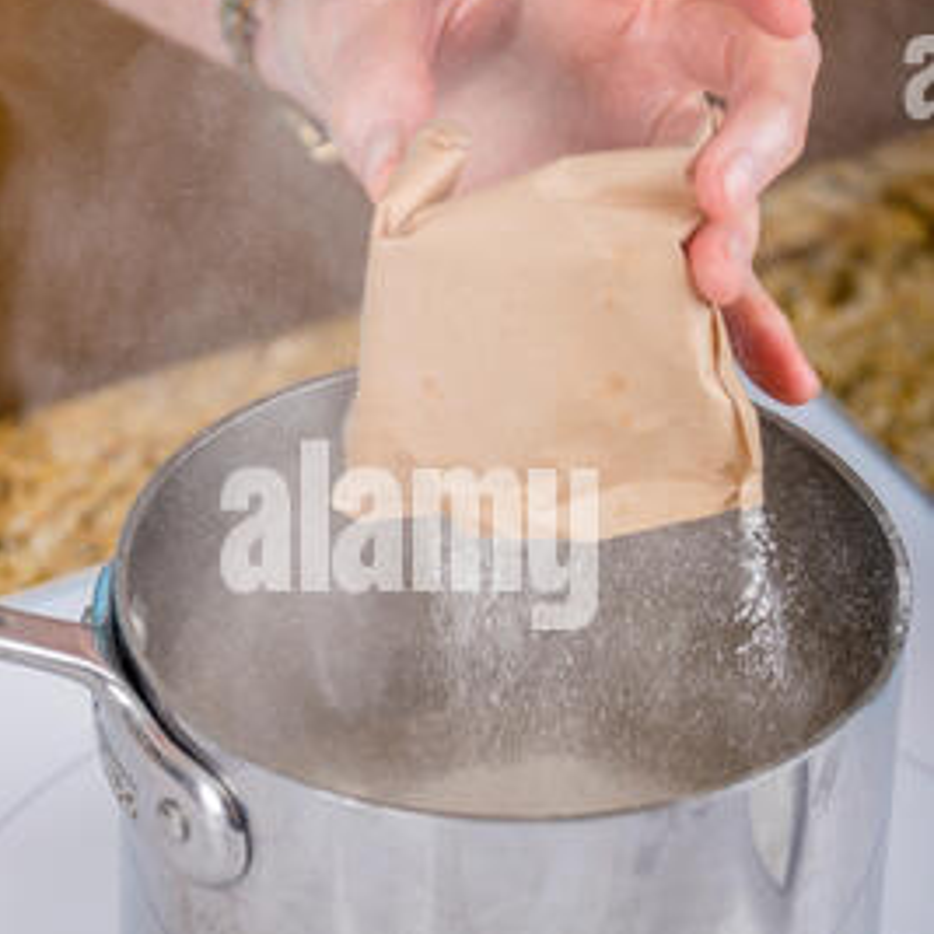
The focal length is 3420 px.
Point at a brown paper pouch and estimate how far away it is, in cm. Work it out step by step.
Location: (550, 337)
Edges: (376, 225), (760, 473)
Size in pixels = sqrt((760 - 376)^2 + (473 - 225)^2) = 457 px
Physical size ≈ 10.9 cm
Distance from the camera = focal length * physical size / size in pixels = 3420 * 10.9 / 457 = 81.6 cm
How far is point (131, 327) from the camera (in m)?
1.40
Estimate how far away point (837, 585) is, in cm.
86.1
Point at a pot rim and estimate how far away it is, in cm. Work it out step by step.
Location: (477, 816)
Edges: (99, 627), (897, 662)
Size in pixels = sqrt((897 - 99)^2 + (662 - 627)^2) = 799 px
Physical size ≈ 18.5 cm
Distance from the camera = focal length * physical size / size in pixels = 3420 * 18.5 / 799 = 79.2 cm
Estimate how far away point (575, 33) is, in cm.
92.2
